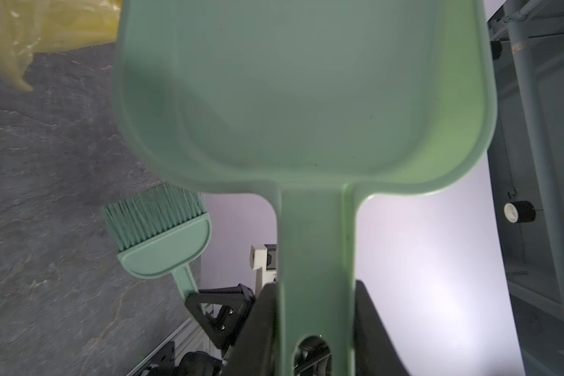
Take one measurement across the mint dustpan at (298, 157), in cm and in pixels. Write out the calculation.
Real size ≈ 11.6 cm
Opposite edges: (138, 157), (481, 157)
Size in pixels = 481 - 138 = 343 px
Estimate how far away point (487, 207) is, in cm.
81.0
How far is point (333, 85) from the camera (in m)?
0.118
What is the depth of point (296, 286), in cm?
7.6
